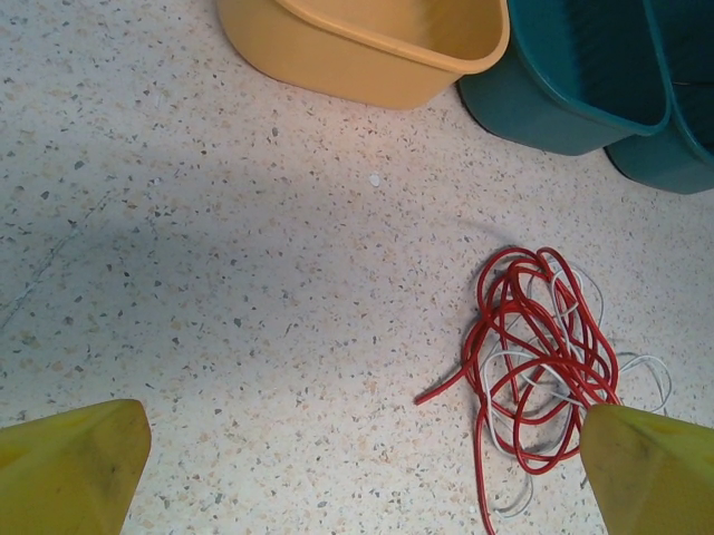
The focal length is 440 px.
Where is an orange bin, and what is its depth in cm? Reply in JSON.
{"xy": [380, 52], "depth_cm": 20.7}
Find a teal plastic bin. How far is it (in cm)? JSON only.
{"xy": [576, 86], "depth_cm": 37.8}
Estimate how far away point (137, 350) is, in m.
0.180
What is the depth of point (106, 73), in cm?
20.2
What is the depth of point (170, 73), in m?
0.216
